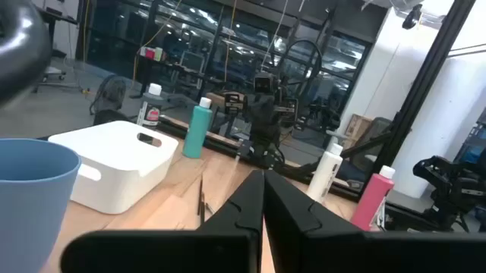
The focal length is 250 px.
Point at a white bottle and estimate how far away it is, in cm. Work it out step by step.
Location: (331, 160)
Edge pixels: (317, 168), (334, 176)
Span in the image = √((334 - 317)² + (176 - 168)²) = 19 px
True span ≈ 4.9 cm
Depth = focal length × true span / span in the image = 250 × 4.9 / 19 = 64.5 cm
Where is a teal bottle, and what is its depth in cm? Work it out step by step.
Location: (201, 113)
Edge pixels: (190, 157), (206, 98)
Span in the image = √((206 - 190)² + (157 - 98)²) = 61 px
True span ≈ 16.6 cm
Depth = focal length × true span / span in the image = 250 × 16.6 / 61 = 68.0 cm
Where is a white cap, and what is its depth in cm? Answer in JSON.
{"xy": [387, 171], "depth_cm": 57.9}
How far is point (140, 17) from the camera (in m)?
4.141
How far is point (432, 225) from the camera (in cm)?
75.7
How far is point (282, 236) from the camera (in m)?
0.076
